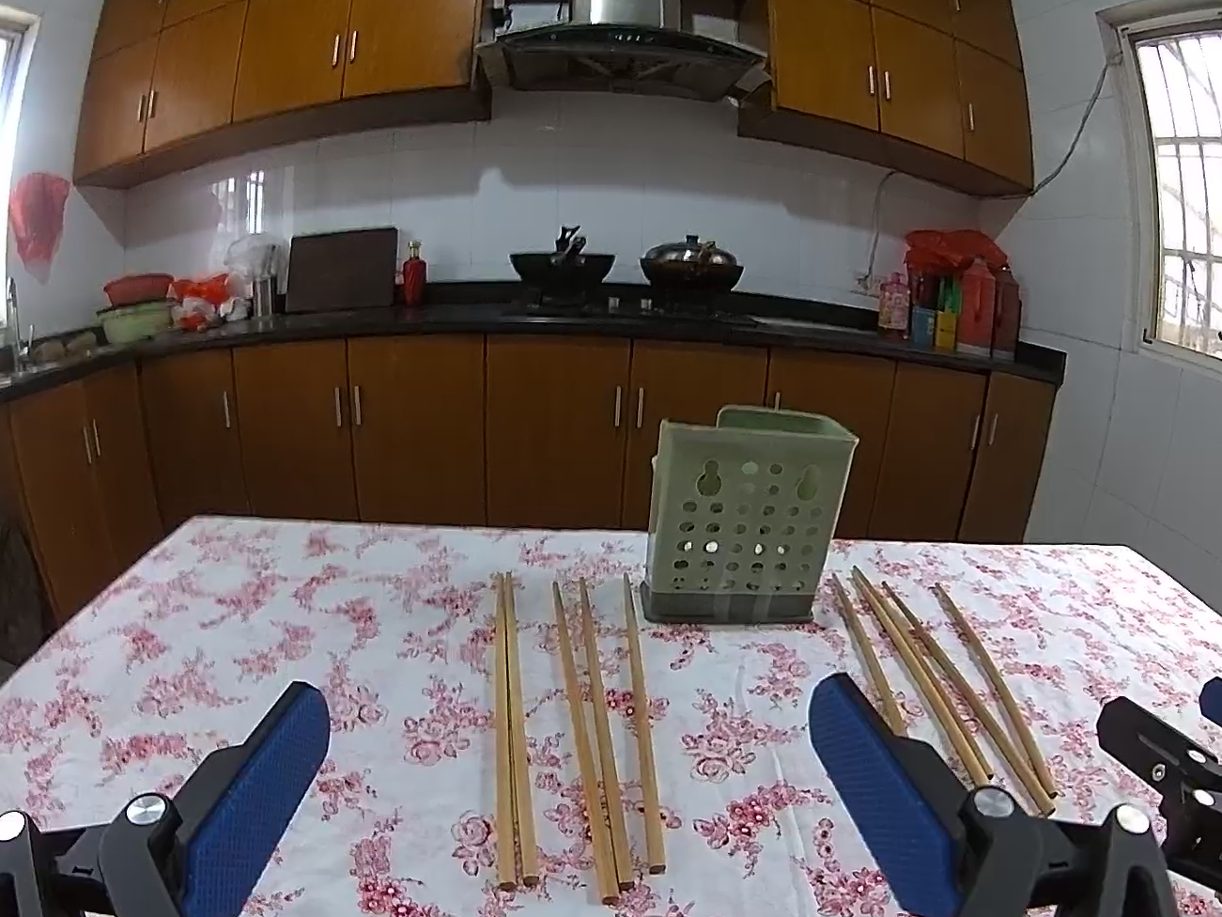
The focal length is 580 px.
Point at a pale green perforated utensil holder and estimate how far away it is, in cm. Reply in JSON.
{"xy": [747, 494], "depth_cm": 35.8}
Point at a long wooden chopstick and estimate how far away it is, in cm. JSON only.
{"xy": [631, 626], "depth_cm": 38.6}
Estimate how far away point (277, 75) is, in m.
1.241
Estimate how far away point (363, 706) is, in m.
0.301
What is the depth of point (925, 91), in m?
1.260
